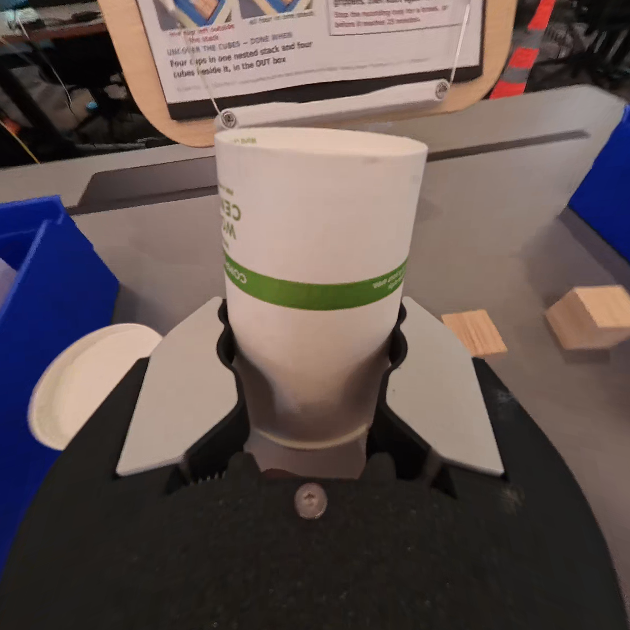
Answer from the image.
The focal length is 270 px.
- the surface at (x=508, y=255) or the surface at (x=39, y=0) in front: the surface at (x=508, y=255)
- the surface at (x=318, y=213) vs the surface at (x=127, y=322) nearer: the surface at (x=318, y=213)
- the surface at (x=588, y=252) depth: 30 cm
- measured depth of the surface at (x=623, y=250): 29 cm
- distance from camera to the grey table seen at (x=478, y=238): 32 cm
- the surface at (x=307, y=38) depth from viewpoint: 22 cm
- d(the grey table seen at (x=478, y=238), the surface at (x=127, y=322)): 41 cm
